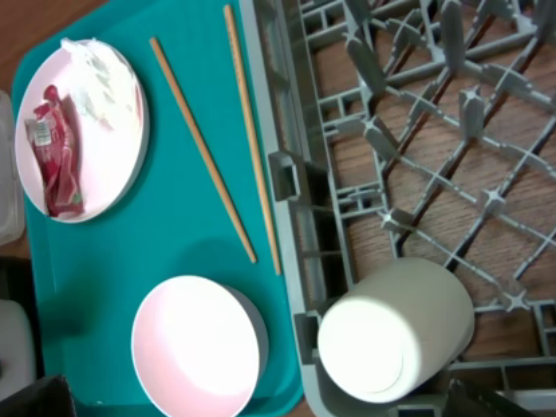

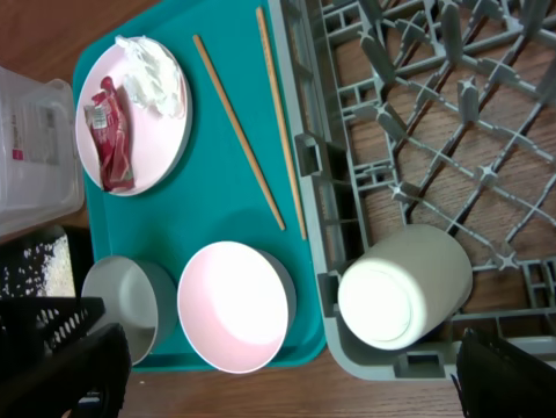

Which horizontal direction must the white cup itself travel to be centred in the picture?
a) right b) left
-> b) left
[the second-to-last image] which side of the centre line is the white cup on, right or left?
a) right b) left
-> a) right
